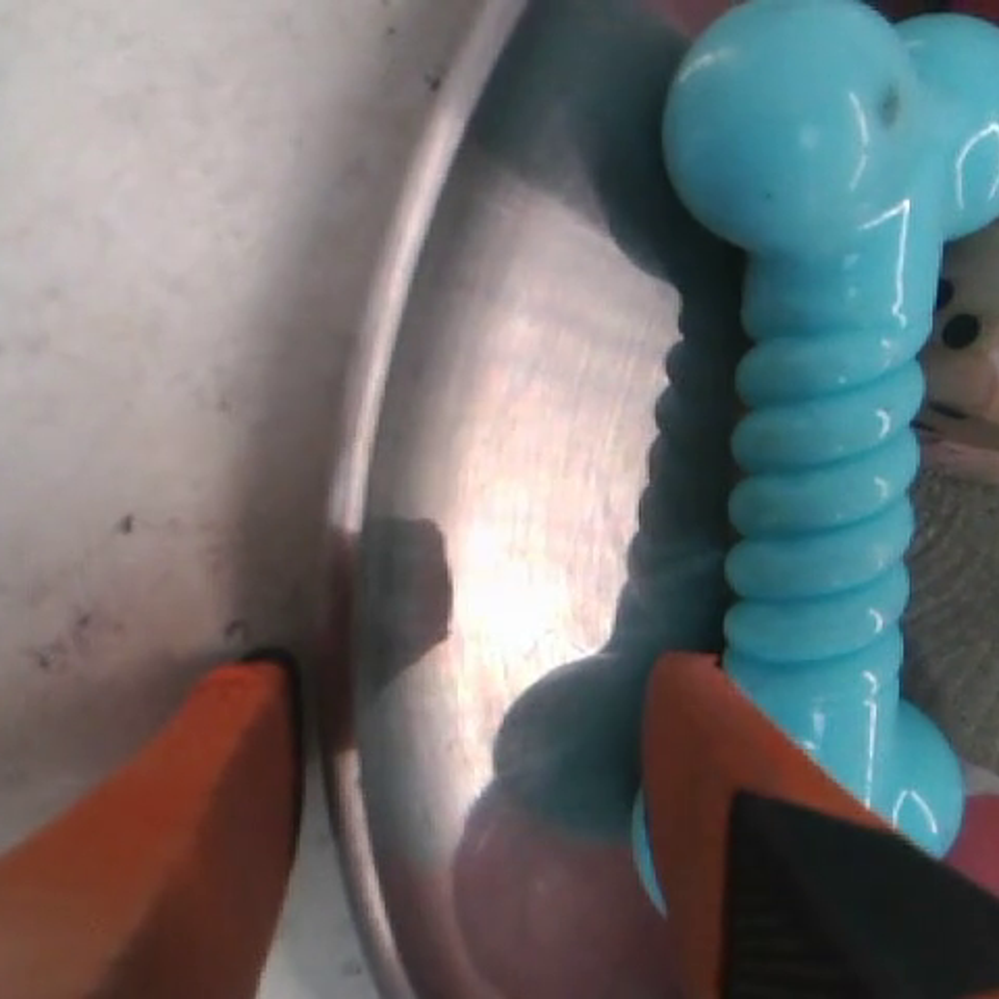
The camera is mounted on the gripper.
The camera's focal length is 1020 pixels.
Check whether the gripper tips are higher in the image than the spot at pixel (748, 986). yes
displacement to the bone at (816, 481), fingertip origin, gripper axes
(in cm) right by 4.5, up by 2.0 and forward by 2.7
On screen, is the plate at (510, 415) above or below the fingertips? above
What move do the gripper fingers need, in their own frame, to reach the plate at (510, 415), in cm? right by 0.4, up by 3.0 and forward by 2.4
